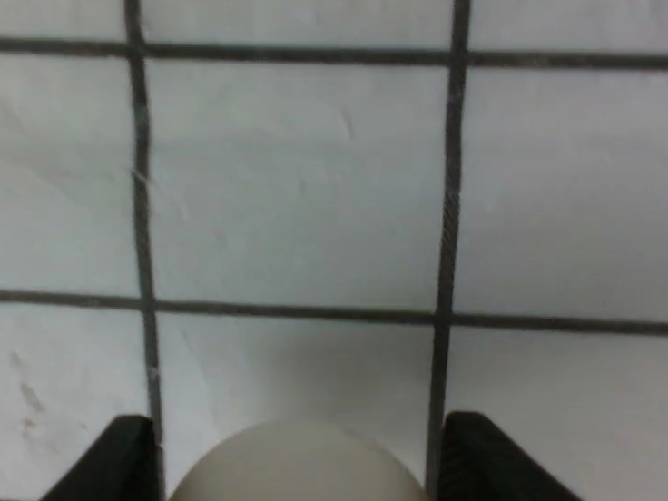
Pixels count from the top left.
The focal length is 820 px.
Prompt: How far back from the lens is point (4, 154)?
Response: I'd estimate 0.151 m.

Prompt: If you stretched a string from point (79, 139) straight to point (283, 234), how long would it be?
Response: Roughly 0.043 m in a straight line.

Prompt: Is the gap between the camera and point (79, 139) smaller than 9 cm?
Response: no

